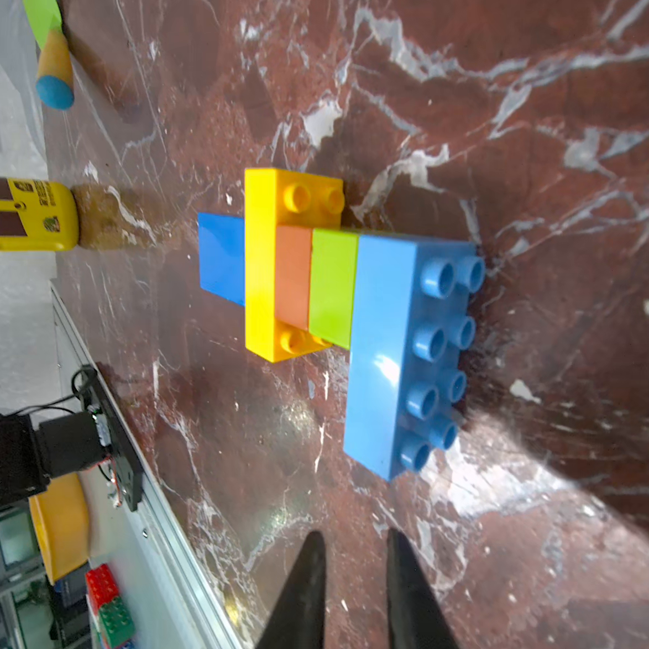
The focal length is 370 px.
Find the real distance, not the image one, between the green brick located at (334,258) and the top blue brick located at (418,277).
2.9 cm
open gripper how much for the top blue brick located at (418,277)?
3.2 cm
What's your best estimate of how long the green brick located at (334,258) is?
3.2 cm
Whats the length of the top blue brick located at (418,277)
6.2 cm
